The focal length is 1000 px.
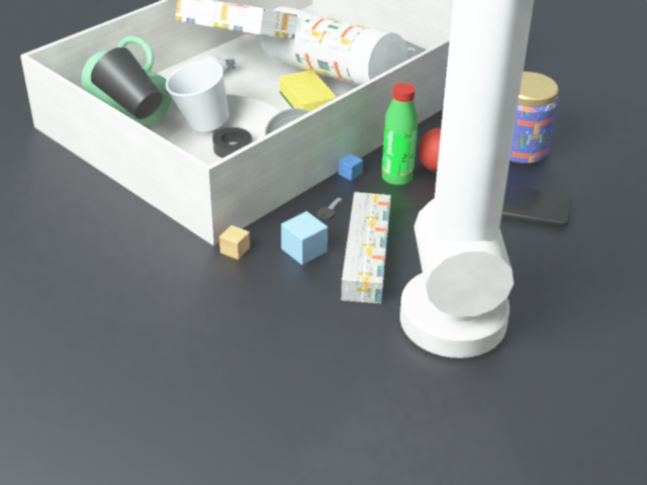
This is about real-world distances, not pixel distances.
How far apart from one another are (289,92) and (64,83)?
0.347 m

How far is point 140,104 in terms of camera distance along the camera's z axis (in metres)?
1.356

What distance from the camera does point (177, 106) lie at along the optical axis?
1.520 meters

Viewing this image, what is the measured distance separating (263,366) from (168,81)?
0.518 m

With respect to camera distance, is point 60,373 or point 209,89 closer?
point 60,373

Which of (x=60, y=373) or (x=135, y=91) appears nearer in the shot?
(x=60, y=373)

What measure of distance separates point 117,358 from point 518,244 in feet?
1.755

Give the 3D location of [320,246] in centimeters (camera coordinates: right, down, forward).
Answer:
(-0.3, 0.5, 127.5)

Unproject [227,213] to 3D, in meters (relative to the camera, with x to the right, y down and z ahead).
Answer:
(-0.123, -0.037, 1.288)

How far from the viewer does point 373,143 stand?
1.468 metres

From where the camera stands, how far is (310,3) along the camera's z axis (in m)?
1.837

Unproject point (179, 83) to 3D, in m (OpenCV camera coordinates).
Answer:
(-0.212, -0.234, 1.474)

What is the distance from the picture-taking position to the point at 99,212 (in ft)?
4.415

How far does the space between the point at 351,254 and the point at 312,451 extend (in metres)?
0.285

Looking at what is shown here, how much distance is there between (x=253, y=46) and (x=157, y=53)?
0.179m

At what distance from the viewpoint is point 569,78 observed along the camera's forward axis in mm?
1655

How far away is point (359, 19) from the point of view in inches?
69.88

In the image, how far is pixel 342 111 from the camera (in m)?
1.372

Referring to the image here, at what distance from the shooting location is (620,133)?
4.999ft

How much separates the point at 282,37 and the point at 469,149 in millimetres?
643
